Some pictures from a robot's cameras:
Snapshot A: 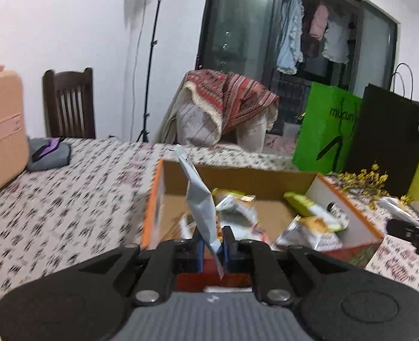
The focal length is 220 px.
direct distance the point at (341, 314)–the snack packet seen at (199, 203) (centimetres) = 8.7
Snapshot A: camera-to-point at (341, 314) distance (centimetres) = 4.3
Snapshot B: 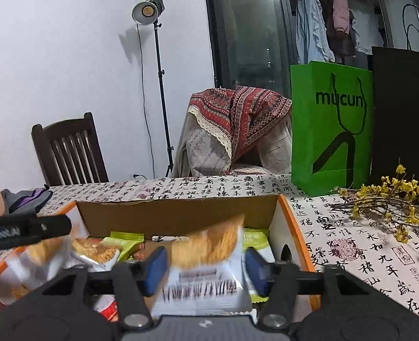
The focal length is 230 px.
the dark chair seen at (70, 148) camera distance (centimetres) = 94.9
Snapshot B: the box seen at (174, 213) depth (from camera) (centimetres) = 32.8
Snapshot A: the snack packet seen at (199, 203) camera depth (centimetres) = 11.7
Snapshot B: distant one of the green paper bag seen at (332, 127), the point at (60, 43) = point at (60, 43)
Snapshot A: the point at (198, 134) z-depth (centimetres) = 110.7
